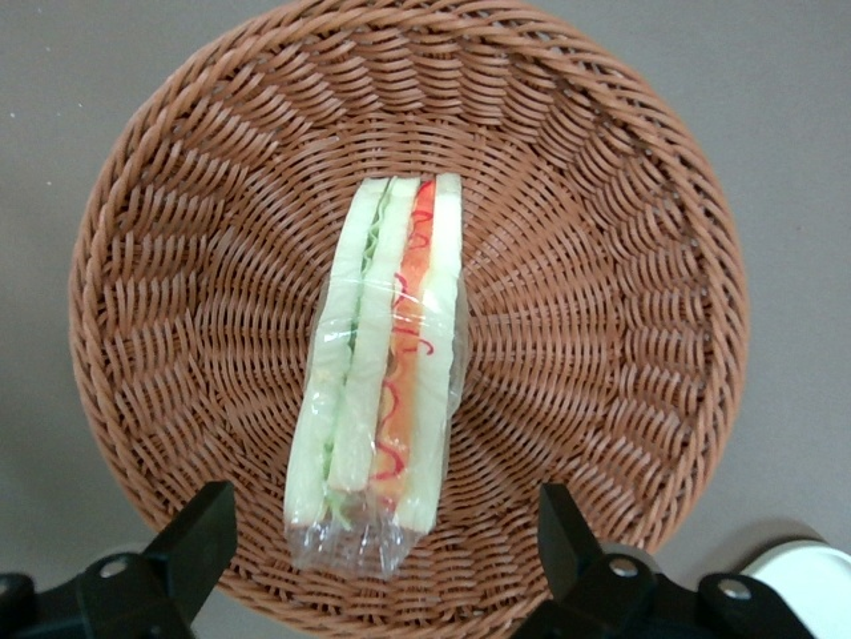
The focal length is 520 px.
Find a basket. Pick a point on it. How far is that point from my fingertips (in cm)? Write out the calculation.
Where the fingertips would meet: at (390, 491), depth: about 16.3 cm
Basket: at (160, 268), depth: about 24.5 cm
Forward = object depth - fingertip depth = 24.5 - 16.3 = 8.2 cm
Right of the fingertips: about -11.6 cm
Down from the fingertips: about -8.0 cm
Total distance = sqrt(forward^2 + right^2 + down^2) = sqrt(8.2^2 + (-11.6)^2 + (-8.0)^2) = 16.3 cm
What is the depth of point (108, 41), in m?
0.255
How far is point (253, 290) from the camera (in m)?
0.259
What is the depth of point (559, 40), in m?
0.194
